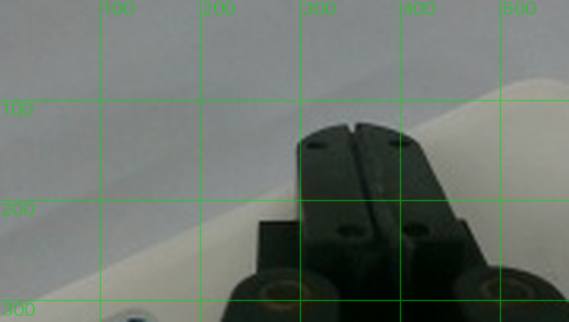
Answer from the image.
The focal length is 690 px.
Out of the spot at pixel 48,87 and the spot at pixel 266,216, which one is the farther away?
spot at pixel 48,87
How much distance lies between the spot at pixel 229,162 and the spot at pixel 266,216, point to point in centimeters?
3.8
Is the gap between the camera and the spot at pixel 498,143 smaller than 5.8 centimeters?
no
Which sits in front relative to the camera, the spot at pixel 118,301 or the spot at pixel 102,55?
spot at pixel 118,301
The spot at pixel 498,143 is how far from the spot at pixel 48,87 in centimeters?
9.8
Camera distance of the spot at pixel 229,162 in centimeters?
14.9
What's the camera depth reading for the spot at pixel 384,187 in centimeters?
8.6
